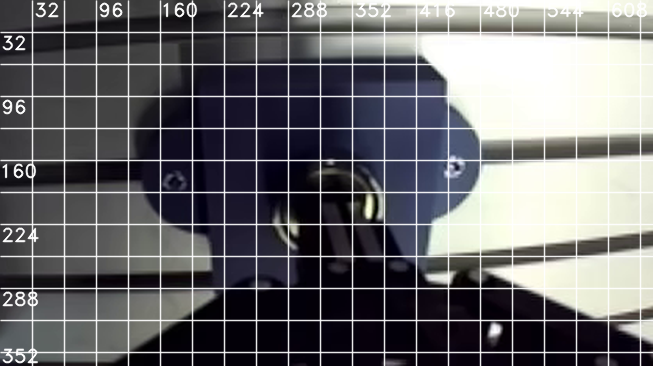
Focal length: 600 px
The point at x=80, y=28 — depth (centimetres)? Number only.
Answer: 18.0
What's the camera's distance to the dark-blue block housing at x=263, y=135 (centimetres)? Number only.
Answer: 17.7
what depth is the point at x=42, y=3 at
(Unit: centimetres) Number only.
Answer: 16.9
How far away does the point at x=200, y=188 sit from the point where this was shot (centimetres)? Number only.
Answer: 19.2
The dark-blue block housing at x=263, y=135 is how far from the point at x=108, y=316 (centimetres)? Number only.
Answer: 11.4
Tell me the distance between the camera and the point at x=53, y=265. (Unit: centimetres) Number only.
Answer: 21.7
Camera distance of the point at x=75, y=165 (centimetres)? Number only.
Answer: 20.3
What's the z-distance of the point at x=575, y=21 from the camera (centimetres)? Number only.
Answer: 20.6
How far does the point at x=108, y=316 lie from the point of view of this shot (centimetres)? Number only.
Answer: 23.3
